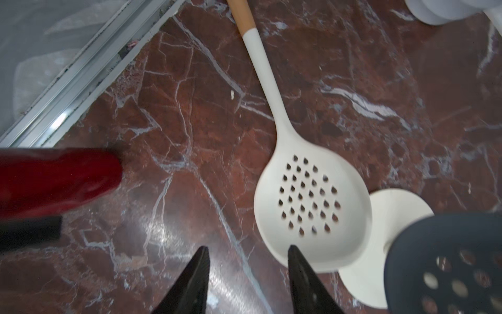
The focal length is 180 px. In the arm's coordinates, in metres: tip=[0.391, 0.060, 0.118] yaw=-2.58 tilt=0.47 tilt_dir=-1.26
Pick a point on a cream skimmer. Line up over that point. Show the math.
Cream skimmer: at (309, 207)
Spot straight below the gripper: (238, 202)
Offset right in the picture ≈ 0.072 m
Offset up in the picture ≈ 0.001 m
Picture right, in the arm's axes = (cos(yaw), sin(yaw)) = (cos(-2.58), sin(-2.58)) = (-0.846, -0.533)
Picture up, in the arm's axes = (-sin(yaw), cos(yaw)) = (0.533, -0.846)
Move = offset right · picture right + offset up · picture up = 0.072 · (-0.846, -0.533) + 0.001 · (0.533, -0.846) = (-0.060, -0.039) m
Target = tip + move = (0.391, 0.060) + (-0.060, -0.039) = (0.331, 0.021) m
Length of the move = √((-0.060)² + (-0.039)²) = 0.072 m
Lined up already (within 0.02 m)? 0.072 ≥ 0.02, so no
